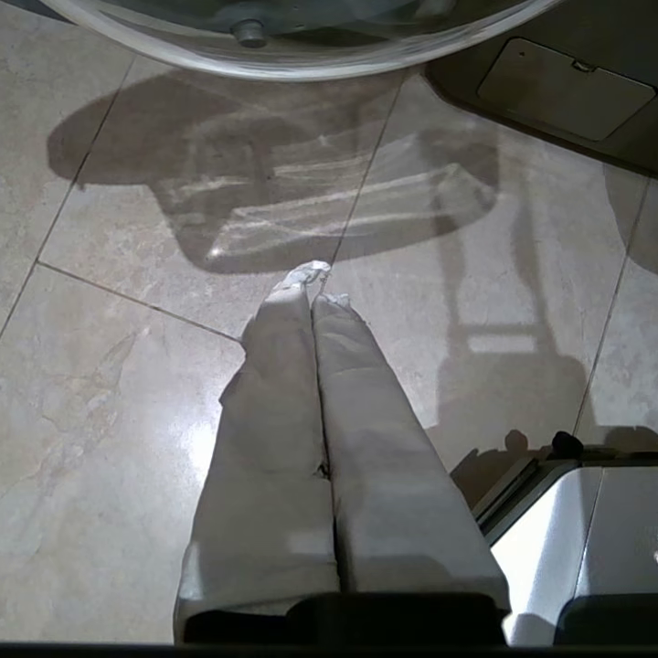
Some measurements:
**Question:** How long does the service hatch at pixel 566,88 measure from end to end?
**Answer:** 16.2 cm.

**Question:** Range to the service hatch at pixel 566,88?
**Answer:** 65.2 cm.

